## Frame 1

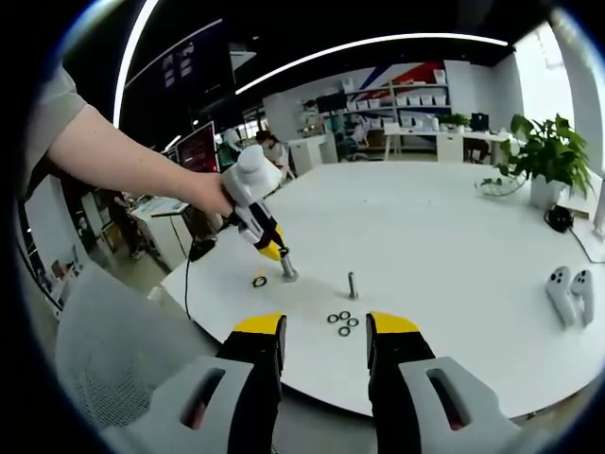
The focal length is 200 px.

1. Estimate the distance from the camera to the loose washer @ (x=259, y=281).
16.9 inches
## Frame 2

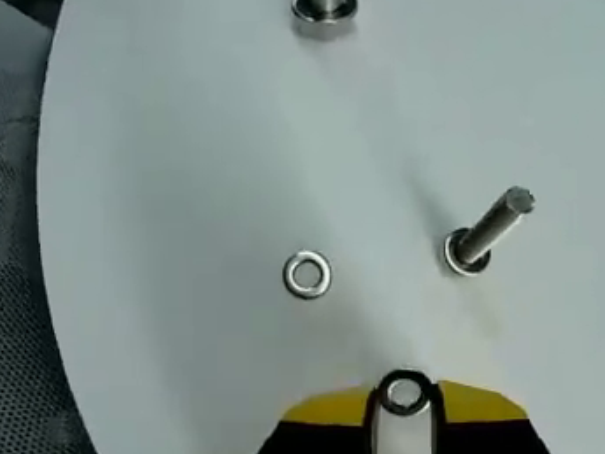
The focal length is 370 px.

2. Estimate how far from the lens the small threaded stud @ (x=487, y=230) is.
4.2 inches
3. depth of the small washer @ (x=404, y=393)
5.0 inches
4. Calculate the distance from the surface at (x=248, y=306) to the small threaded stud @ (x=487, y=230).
3.8 inches
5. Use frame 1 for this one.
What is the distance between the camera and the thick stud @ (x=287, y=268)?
15.6 inches
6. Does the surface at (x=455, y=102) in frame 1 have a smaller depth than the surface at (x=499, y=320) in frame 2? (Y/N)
N
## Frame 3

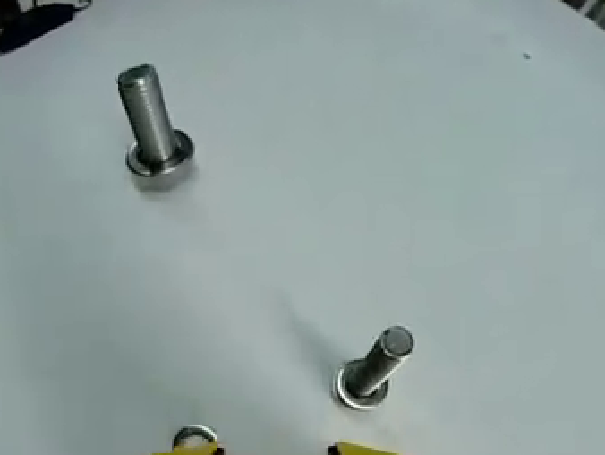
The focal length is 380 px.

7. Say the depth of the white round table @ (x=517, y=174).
8.8 inches
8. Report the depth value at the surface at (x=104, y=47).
12.1 inches
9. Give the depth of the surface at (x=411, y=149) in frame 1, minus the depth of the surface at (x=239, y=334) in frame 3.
176.7 inches
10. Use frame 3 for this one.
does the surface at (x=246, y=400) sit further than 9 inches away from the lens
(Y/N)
N
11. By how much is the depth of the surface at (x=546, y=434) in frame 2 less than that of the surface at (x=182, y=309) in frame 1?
10.3 inches
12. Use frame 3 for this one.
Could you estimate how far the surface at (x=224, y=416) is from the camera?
5.2 inches
